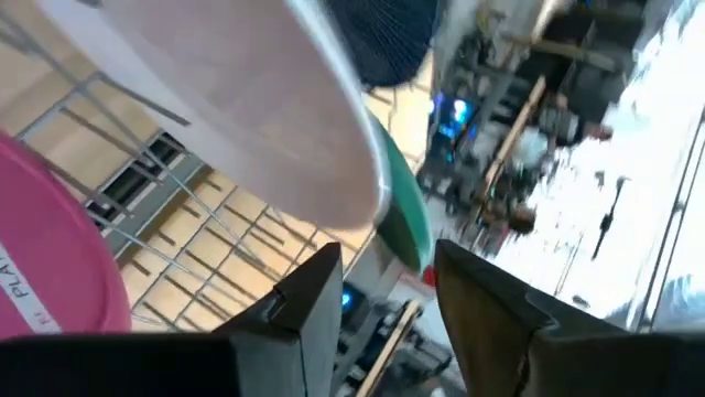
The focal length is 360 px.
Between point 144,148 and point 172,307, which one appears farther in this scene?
point 172,307

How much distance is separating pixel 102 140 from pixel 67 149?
26mm

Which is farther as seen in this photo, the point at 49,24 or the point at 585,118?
the point at 585,118

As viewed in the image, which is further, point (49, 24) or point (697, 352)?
point (49, 24)

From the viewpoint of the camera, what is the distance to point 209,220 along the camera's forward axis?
446mm

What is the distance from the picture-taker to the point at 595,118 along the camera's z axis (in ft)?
10.82

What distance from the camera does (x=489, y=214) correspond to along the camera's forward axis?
139.47 inches

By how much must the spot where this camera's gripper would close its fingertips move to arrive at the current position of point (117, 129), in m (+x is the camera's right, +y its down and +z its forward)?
(-0.211, -0.075, 0.192)

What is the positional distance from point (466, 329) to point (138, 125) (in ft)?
1.09

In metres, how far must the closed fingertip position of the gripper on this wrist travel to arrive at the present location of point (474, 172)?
3.52

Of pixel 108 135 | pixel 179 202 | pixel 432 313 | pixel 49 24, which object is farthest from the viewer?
pixel 432 313

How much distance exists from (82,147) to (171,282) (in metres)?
0.21

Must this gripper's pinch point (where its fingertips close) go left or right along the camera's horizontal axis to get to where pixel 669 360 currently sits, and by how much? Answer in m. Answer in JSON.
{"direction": "right", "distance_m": 0.021}

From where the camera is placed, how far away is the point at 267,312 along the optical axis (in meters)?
0.06

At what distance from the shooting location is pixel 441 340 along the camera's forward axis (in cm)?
265.0

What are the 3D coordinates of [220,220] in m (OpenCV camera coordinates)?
(-0.167, 0.031, 0.453)

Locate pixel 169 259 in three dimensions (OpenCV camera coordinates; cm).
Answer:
(-21.3, 7.5, 41.4)

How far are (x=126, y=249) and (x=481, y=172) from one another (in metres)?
3.39

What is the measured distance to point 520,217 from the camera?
3467 millimetres

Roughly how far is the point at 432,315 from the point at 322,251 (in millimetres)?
2838

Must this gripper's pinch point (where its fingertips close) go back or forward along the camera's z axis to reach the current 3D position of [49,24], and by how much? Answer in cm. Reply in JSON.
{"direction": "forward", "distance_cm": 12.3}

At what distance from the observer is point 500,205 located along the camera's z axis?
3.49m

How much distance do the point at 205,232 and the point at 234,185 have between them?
0.07m

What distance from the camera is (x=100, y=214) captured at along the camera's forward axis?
1.025 ft

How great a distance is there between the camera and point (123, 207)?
331 mm

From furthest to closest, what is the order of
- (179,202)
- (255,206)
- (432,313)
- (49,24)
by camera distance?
(432,313) → (255,206) → (179,202) → (49,24)

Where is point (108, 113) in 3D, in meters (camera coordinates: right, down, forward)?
(-0.200, -0.068, 0.289)
